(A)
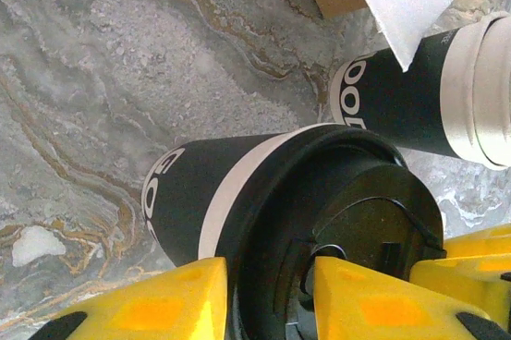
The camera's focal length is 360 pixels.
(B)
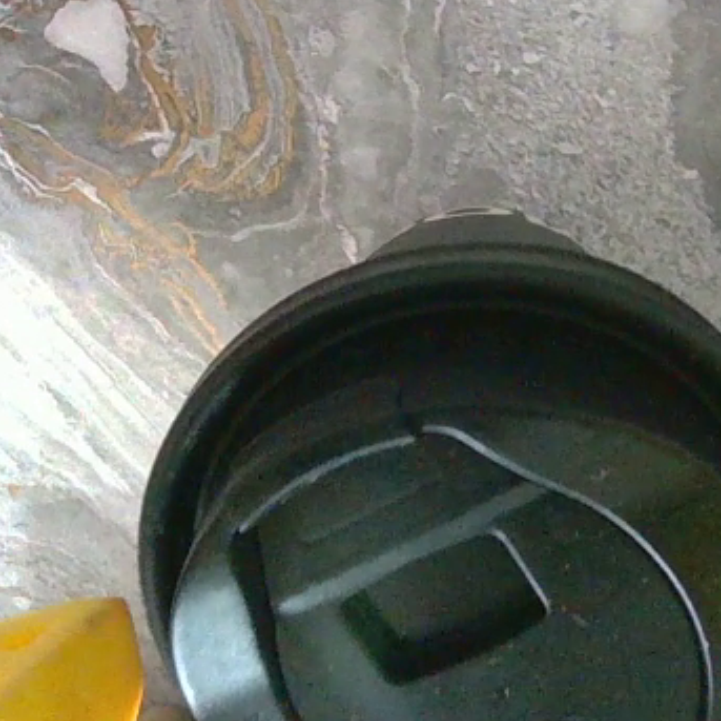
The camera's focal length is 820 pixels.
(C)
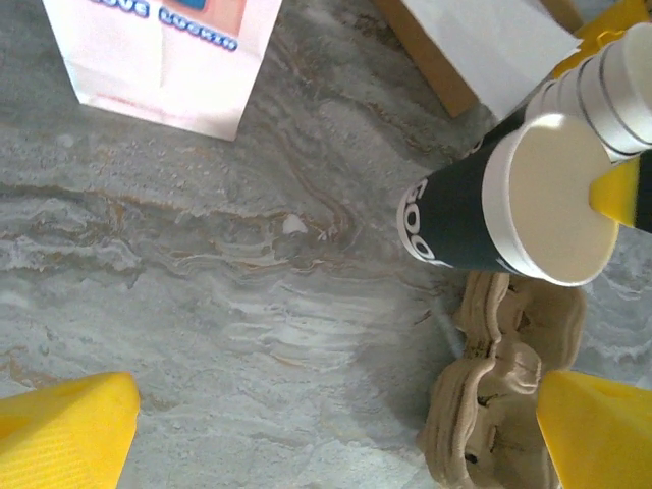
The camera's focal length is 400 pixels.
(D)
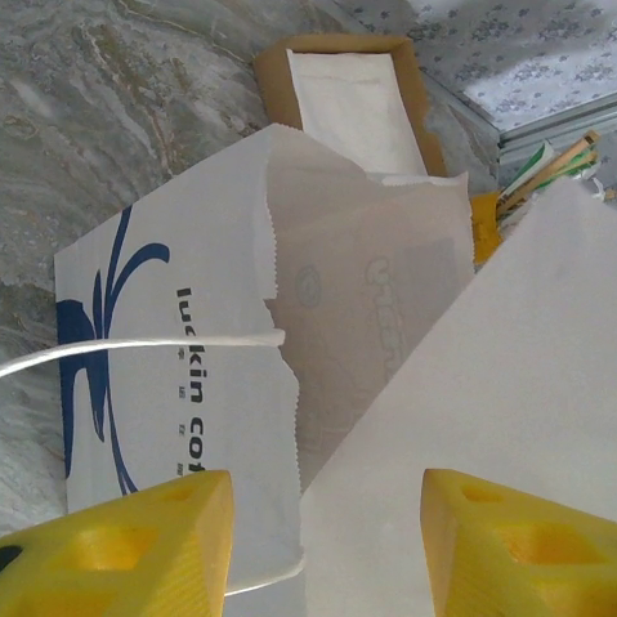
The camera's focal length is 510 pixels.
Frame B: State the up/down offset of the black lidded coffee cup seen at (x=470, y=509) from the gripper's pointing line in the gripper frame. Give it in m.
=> up: 0.017
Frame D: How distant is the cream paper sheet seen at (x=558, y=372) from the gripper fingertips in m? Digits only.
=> 0.119
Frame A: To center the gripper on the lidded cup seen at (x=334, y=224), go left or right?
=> right
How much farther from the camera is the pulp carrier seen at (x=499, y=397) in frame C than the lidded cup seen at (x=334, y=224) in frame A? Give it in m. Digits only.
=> 0.234
